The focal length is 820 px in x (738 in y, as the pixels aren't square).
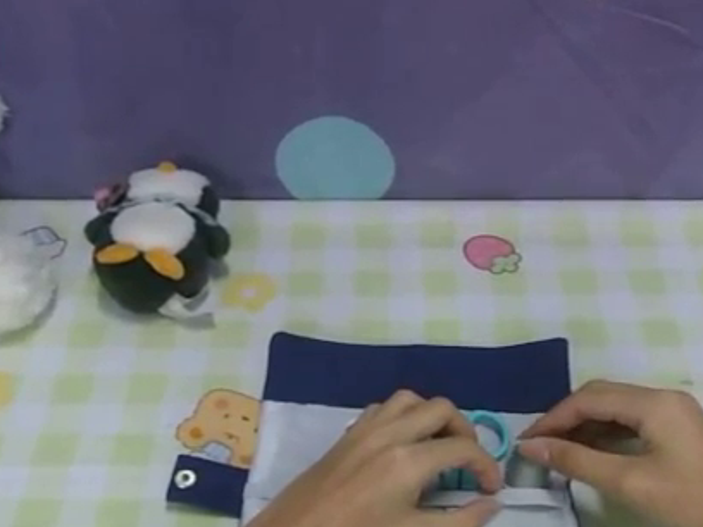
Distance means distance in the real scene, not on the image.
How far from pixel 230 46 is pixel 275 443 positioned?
0.908 feet

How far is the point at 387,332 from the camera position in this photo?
20.84 inches

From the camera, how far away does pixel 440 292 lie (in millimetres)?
555

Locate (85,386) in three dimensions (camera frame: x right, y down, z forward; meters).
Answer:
(-0.166, 0.086, 0.510)

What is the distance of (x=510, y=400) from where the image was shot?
1.569ft

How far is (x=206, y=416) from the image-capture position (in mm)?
491

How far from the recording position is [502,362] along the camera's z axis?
49.1cm

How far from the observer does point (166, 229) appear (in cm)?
52.0

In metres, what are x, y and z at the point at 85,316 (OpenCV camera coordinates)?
(-0.178, 0.040, 0.552)

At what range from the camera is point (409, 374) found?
49.3 cm

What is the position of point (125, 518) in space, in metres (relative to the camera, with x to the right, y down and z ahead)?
(-0.125, 0.157, 0.441)

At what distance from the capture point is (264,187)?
61.1 centimetres

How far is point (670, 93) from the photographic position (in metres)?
0.547
